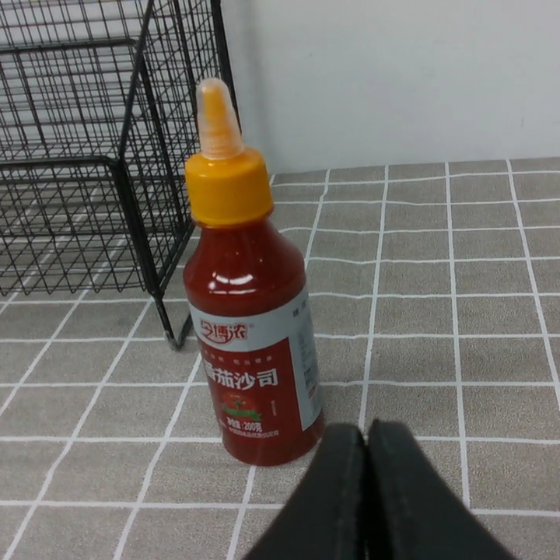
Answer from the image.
Determine the physical width of the bottle. Answer: 4.9 centimetres
